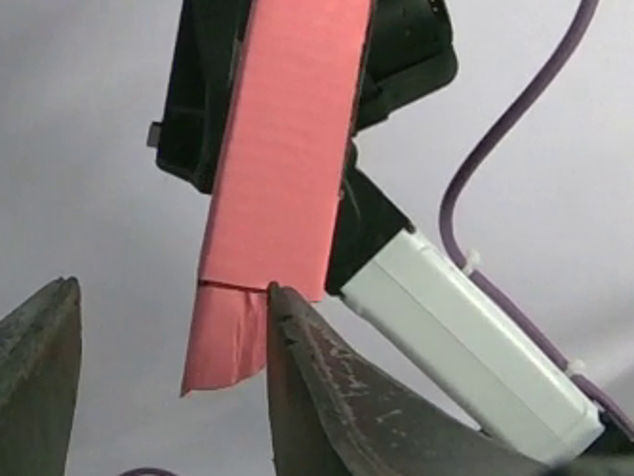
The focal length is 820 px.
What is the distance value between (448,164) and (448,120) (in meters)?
0.04

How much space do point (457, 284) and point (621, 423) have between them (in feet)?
0.50

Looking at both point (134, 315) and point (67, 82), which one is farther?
point (134, 315)

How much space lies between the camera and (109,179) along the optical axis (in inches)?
28.81

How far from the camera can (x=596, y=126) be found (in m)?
0.84

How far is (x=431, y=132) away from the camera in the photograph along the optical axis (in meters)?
0.80

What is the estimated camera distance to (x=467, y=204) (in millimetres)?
826

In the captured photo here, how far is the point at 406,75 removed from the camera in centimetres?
41.5

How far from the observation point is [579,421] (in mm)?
493

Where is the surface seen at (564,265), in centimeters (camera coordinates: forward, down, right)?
(86.9, 2.7, 24.5)

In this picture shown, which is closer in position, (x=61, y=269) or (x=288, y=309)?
(x=288, y=309)

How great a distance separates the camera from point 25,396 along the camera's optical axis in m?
0.10

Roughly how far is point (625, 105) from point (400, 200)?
0.792ft

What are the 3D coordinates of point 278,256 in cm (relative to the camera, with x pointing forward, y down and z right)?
(16.9, 0.4, -0.8)

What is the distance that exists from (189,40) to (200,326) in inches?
6.75

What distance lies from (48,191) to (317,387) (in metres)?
0.68

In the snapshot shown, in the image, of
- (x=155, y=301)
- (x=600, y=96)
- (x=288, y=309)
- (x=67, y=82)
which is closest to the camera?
(x=288, y=309)

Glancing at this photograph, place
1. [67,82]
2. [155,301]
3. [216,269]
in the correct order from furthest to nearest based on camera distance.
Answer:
[155,301] > [67,82] > [216,269]

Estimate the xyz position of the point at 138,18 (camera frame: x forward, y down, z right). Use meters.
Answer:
(0.701, -0.193, -0.157)

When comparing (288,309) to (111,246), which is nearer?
(288,309)

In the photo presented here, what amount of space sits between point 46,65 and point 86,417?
0.34 meters

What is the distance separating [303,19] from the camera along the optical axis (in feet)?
0.58

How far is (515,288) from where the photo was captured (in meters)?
0.86
